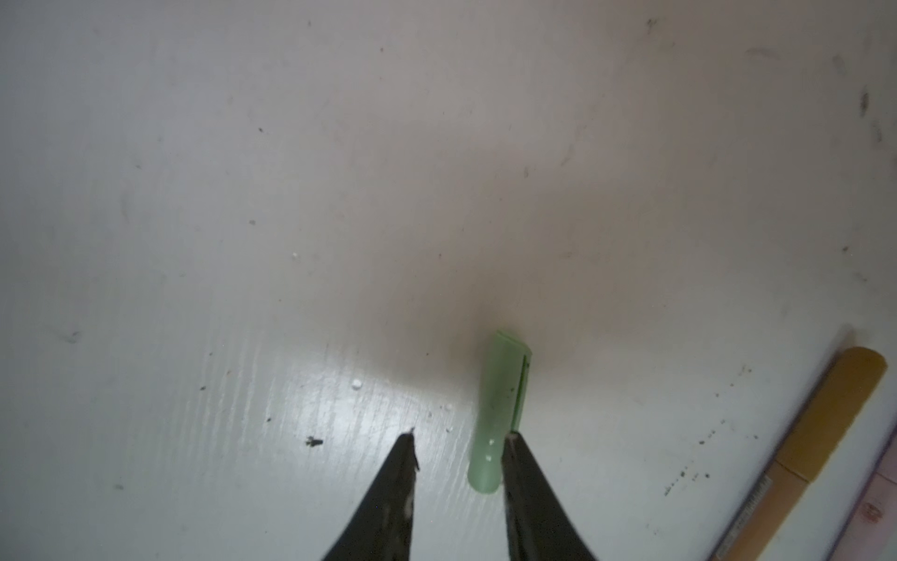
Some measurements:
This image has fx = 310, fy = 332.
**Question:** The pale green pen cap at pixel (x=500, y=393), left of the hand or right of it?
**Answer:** Right

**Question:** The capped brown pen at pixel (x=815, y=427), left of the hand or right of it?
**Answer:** Right

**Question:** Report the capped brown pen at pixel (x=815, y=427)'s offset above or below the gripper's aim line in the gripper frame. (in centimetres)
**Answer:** 3 cm down

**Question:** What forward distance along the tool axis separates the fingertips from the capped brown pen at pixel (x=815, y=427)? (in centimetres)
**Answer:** 3 cm

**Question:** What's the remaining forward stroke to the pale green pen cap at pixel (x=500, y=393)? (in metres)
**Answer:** 0.03 m

